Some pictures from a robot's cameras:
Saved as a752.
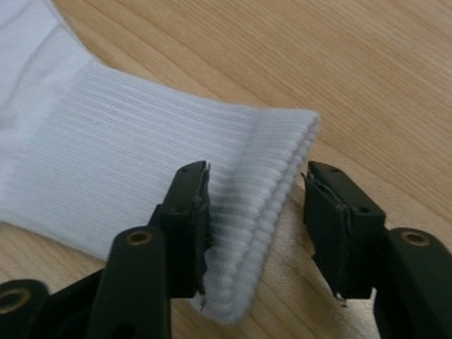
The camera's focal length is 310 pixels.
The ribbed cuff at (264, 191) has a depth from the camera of 90 mm.
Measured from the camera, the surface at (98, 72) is 143 mm away.
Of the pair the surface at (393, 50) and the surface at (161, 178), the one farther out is the surface at (393, 50).
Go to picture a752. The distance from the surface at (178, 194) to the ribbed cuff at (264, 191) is 26 mm.
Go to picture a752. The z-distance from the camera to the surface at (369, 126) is 125 mm.
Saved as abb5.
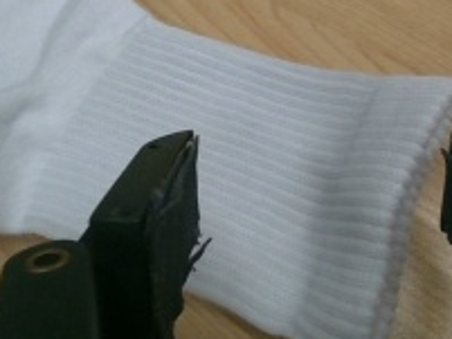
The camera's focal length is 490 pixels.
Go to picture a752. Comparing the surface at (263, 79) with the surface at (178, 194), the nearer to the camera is the surface at (178, 194).
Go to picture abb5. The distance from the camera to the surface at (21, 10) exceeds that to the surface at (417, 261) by 52 mm.
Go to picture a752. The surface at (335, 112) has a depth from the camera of 129 mm.
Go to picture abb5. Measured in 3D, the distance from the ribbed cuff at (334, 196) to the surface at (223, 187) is 32 mm.
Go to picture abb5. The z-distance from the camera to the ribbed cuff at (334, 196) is 127 mm.
